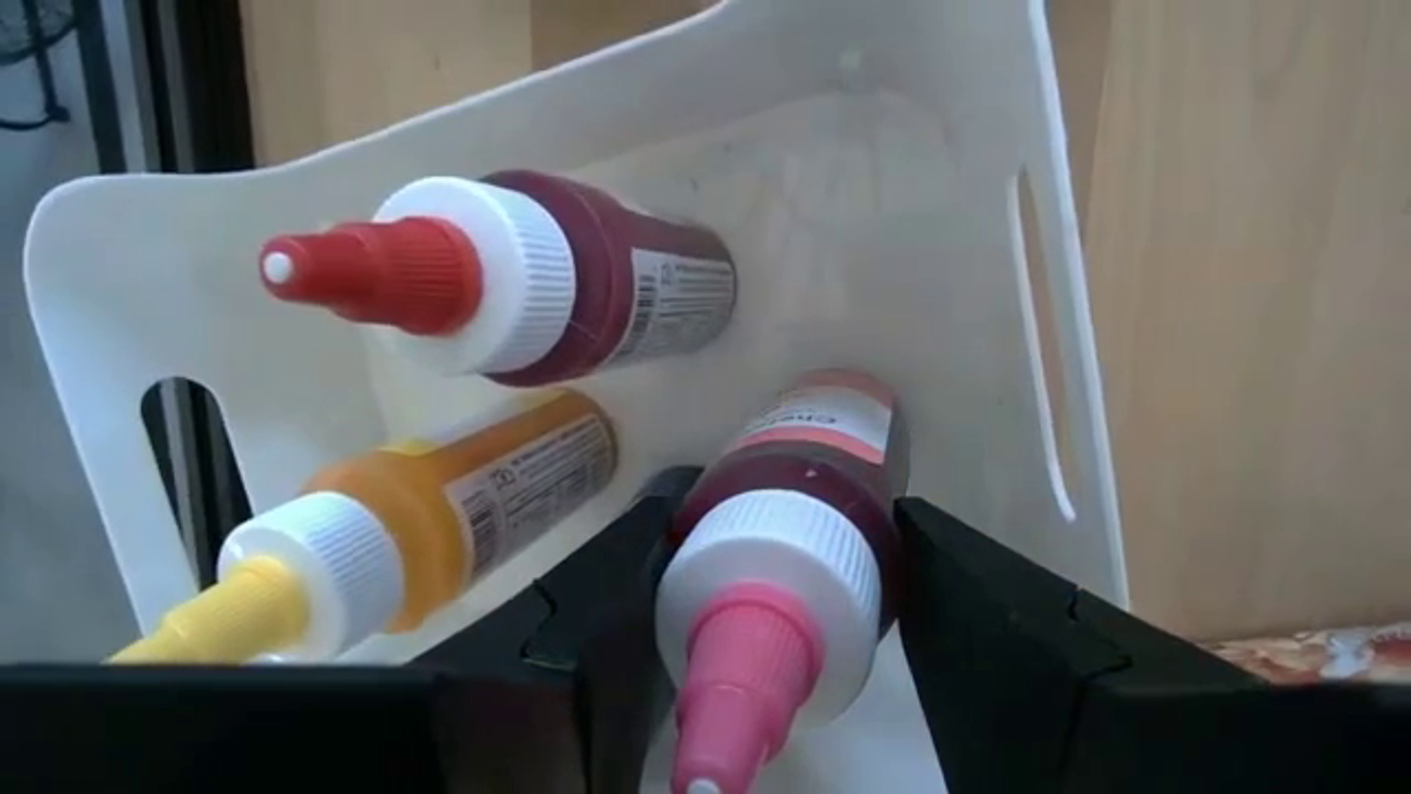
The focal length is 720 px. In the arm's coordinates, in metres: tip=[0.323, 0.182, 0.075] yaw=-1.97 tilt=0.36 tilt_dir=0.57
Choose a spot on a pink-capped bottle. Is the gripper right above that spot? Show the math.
Pink-capped bottle: pixel (785, 576)
Spot straight below the gripper: (777, 528)
Gap right in the picture: about 0.007 m
Gap up in the picture: about 0.003 m
Picture right, in the arm's axes = (cos(yaw), sin(yaw)) = (cos(-1.97), sin(-1.97)) = (-0.389, -0.921)
Picture up, in the arm's axes = (-sin(yaw), cos(yaw)) = (0.921, -0.389)
Move = gap right * picture right + gap up * picture up = 0.007 * (-0.389, -0.921) + 0.003 * (0.921, -0.389) = (0.000, -0.008) m
New position = tip + move = (0.323, 0.182) + (0.000, -0.008) = (0.323, 0.174) m
Distance to move = sqrt(0.000^2 + (-0.008)^2) = 0.008 m
Lined up (within 0.02 m)? 0.008 < 0.02, so yes
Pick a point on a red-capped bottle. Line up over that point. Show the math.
Red-capped bottle: pixel (530, 270)
Spot straight below the gripper: (777, 528)
Gap right in the picture: about -0.029 m
Gap up in the picture: about 0.039 m
Picture right, in the arm's axes = (cos(yaw), sin(yaw)) = (cos(-1.97), sin(-1.97)) = (-0.389, -0.921)
Picture up, in the arm's axes = (-sin(yaw), cos(yaw)) = (0.921, -0.389)
Move = gap right * picture right + gap up * picture up = -0.029 * (-0.389, -0.921) + 0.039 * (0.921, -0.389) = (0.047, 0.012) m
New position = tip + move = (0.323, 0.182) + (0.047, 0.012) = (0.370, 0.194) m
Distance to move = sqrt(0.047^2 + 0.012^2) = 0.049 m
Lined up to begin with (within 0.02 m)? 0.049 >= 0.02, so no
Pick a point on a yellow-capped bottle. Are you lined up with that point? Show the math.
Yellow-capped bottle: pixel (378, 541)
Spot straight below the gripper: (777, 528)
Gap right in the picture: about -0.067 m
Gap up in the picture: about -0.006 m
Picture right, in the arm's axes = (cos(yaw), sin(yaw)) = (cos(-1.97), sin(-1.97)) = (-0.389, -0.921)
Picture up, in the arm's axes = (-sin(yaw), cos(yaw)) = (0.921, -0.389)
Move = gap right * picture right + gap up * picture up = -0.067 * (-0.389, -0.921) + (-0.006) * (0.921, -0.389) = (0.021, 0.064) m
New position = tip + move = (0.323, 0.182) + (0.021, 0.064) = (0.344, 0.246) m
Distance to move = sqrt(0.021^2 + 0.064^2) = 0.067 m
Lined up (within 0.02 m)? 0.067 >= 0.02, so no
